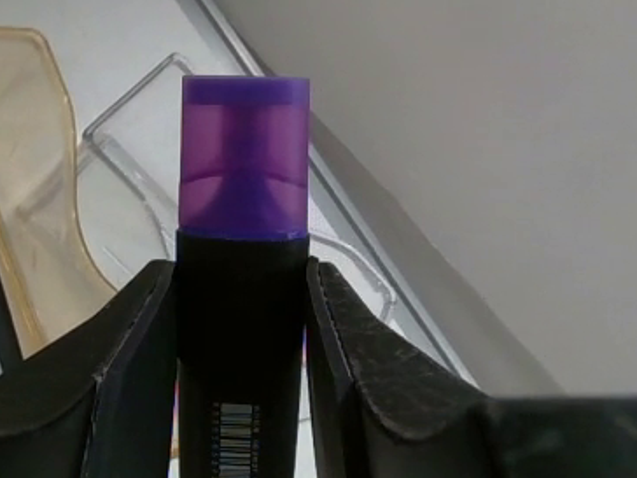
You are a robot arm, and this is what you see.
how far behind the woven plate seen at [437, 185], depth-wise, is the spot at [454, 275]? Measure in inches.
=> Not in frame.
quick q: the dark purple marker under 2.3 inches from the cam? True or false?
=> False.
